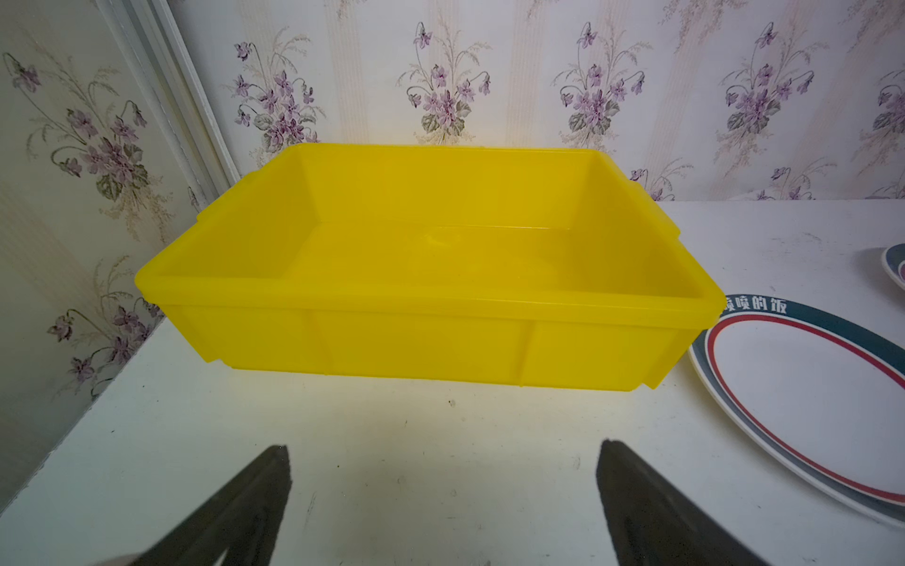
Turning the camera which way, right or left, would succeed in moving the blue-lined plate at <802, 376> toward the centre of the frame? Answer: right
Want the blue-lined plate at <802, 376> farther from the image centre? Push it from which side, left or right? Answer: left
